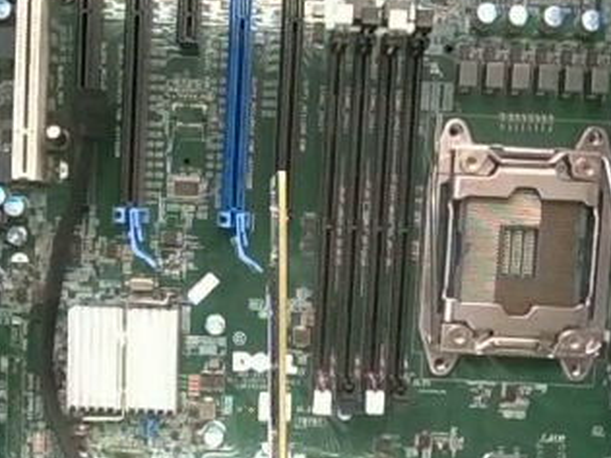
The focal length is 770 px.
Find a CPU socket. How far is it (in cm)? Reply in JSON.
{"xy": [518, 241], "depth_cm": 30.7}
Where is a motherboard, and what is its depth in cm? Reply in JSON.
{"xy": [487, 72], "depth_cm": 30.0}
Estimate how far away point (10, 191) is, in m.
0.307
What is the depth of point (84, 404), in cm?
30.9
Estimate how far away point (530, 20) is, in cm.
30.3
